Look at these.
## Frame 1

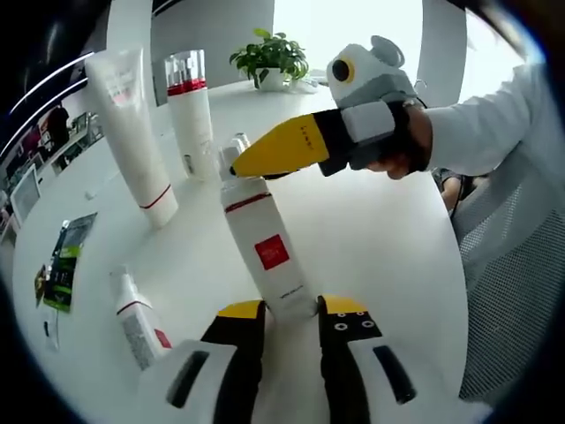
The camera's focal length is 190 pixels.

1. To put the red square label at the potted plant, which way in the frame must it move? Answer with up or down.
up
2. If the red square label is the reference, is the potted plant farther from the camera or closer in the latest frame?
farther
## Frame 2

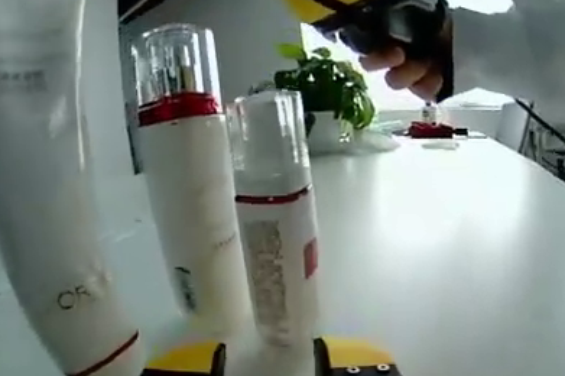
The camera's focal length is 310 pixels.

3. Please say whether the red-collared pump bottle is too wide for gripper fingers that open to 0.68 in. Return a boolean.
true
